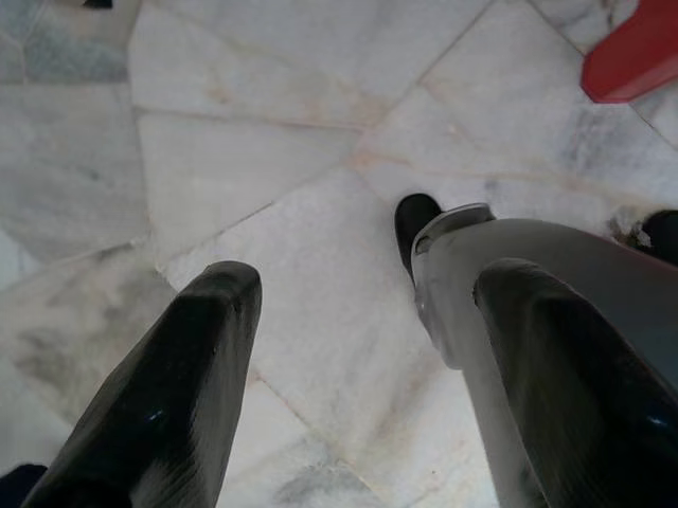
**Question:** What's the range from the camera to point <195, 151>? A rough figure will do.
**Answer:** 61cm

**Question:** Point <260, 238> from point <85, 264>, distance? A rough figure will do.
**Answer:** 27cm

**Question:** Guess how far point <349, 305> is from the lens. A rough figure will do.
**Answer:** 62cm

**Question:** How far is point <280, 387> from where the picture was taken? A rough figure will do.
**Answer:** 64cm

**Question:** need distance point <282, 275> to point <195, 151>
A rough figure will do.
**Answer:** 22cm

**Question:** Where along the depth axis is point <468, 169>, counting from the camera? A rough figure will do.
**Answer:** 59cm

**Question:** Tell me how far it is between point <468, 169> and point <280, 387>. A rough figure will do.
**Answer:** 42cm

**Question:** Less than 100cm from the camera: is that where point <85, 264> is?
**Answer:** yep

